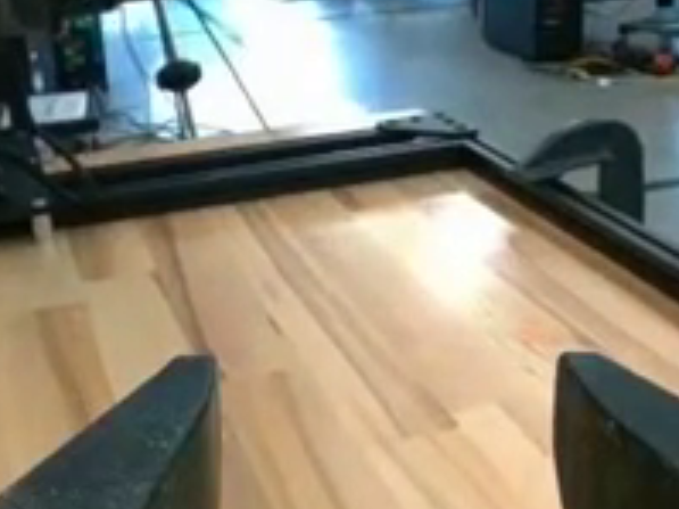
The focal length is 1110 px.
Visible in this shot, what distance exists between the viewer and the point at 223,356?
55.7 cm

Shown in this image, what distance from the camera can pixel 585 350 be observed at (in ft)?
1.795

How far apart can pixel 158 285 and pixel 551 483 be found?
0.288m

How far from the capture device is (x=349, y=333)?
576 mm

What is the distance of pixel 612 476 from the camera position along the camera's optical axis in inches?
3.65

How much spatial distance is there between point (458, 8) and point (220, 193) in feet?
17.033

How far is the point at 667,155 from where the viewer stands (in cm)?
360.9

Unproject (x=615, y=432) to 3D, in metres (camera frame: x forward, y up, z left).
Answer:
(0.092, -0.014, -0.022)

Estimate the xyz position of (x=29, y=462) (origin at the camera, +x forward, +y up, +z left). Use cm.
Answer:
(47.1, -8.9, 13.3)

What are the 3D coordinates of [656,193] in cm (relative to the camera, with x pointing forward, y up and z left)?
(328.3, 18.4, -92.9)

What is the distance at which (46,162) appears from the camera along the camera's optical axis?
815mm

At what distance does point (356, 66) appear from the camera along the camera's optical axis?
4.847 meters

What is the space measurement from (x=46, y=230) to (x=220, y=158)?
5.98 inches

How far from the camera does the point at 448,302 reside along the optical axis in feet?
1.991

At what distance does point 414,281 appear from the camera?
2.082ft

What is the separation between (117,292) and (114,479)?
1.878 feet
